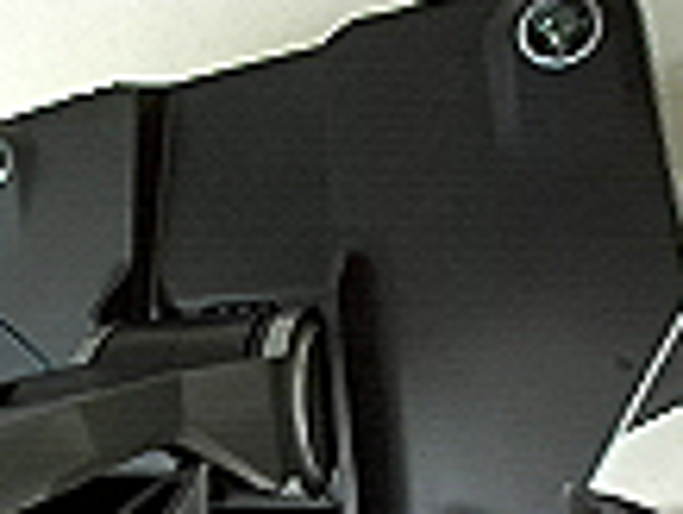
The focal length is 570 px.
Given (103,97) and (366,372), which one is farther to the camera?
(103,97)

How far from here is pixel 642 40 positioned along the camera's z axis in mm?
399

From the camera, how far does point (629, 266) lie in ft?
1.26

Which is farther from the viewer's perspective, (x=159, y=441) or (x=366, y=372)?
(x=366, y=372)

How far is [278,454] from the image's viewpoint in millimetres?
343

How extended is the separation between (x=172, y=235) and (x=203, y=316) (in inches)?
6.25

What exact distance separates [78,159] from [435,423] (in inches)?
16.07

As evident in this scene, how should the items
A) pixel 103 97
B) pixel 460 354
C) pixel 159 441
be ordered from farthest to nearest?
1. pixel 103 97
2. pixel 460 354
3. pixel 159 441

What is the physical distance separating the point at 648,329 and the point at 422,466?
0.17m

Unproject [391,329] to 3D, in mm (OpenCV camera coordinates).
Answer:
(35, 51, 408)

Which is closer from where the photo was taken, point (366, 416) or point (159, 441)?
point (159, 441)

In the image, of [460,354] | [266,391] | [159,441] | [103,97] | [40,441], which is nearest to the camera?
[40,441]

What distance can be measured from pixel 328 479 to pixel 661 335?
0.761 feet

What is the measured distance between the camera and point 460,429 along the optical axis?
0.39m

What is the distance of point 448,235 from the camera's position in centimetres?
41.4

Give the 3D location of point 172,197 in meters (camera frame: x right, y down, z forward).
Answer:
(-0.163, -0.057, 0.534)

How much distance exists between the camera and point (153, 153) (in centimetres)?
53.6

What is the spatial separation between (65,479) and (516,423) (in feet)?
0.92

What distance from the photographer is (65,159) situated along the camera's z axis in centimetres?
54.1

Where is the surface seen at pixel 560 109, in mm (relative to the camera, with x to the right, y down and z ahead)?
(152, -103, 407)

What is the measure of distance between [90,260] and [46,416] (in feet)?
1.08

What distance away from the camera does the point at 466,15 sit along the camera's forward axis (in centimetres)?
43.2

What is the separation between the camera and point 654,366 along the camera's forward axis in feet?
1.22
